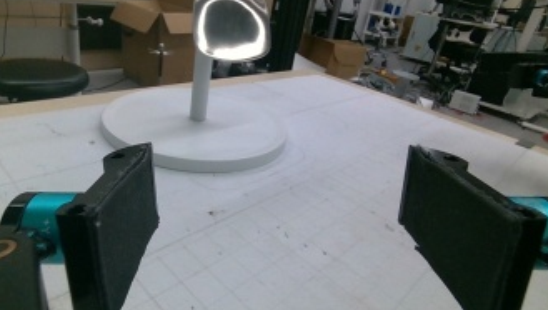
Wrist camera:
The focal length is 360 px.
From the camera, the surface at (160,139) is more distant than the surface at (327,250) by 84mm.
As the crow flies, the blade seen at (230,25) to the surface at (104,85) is 2292mm.
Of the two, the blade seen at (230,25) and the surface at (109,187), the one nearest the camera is the surface at (109,187).
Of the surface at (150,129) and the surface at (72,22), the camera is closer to the surface at (150,129).
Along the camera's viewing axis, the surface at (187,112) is 427mm out.
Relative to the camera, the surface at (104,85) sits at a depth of 2317mm.
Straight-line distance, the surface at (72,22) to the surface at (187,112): 1776mm.
